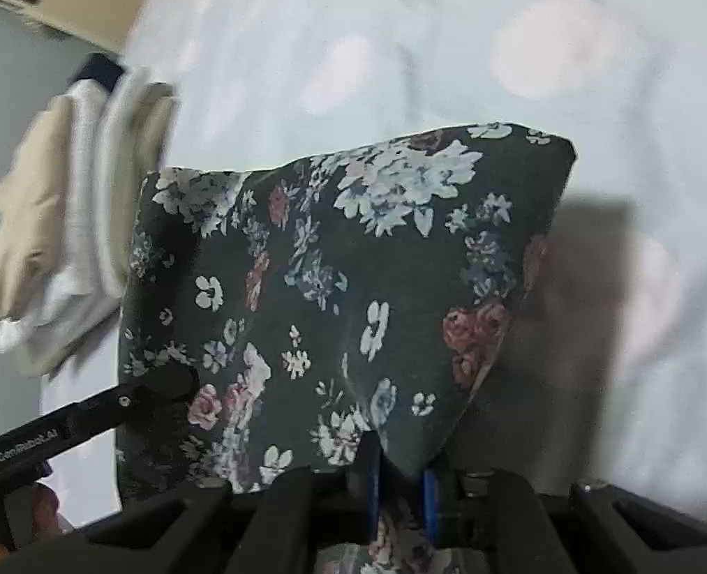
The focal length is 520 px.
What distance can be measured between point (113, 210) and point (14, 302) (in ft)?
0.483

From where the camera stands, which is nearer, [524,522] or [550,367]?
[524,522]

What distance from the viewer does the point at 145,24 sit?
1.010m

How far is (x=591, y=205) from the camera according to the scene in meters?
0.184

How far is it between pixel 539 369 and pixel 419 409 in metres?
0.090

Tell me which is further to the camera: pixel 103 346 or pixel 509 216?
pixel 103 346

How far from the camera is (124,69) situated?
606mm

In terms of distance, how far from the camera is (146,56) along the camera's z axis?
0.865 metres

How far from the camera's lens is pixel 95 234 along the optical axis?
0.484 m

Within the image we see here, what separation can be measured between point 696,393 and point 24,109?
6.905 ft

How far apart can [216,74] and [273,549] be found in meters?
0.546

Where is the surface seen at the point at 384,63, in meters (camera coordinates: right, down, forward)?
(0.017, -0.141, 0.305)

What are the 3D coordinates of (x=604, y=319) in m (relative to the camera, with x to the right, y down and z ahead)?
(0.090, 0.011, 0.170)

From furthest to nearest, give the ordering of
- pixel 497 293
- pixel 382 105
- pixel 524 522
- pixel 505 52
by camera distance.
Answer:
pixel 382 105 → pixel 505 52 → pixel 497 293 → pixel 524 522

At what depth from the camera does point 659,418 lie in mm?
146

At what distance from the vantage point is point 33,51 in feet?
5.260

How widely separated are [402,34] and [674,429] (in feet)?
0.896

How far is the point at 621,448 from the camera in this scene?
15.3cm

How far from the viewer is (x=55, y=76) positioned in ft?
5.479

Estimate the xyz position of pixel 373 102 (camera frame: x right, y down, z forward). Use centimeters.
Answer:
(1.0, -11.3, 30.2)

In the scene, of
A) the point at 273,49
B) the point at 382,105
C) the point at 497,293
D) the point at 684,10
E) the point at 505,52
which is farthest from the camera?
the point at 273,49

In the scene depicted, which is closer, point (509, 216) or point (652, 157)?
point (509, 216)

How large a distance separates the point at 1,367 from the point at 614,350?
1.782m
